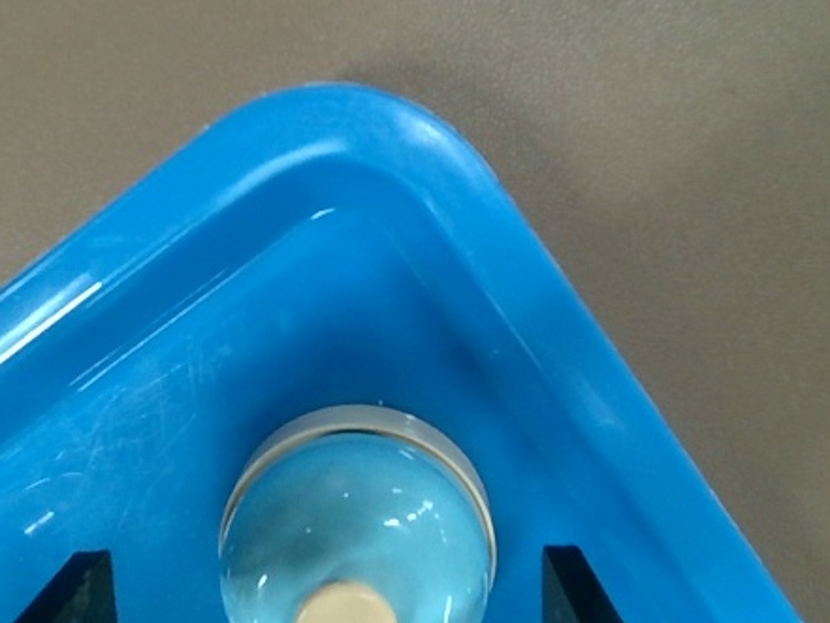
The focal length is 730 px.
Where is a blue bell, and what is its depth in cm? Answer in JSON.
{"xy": [356, 558], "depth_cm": 14.1}
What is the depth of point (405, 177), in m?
0.134
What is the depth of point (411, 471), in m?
0.151
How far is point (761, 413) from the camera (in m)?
0.171
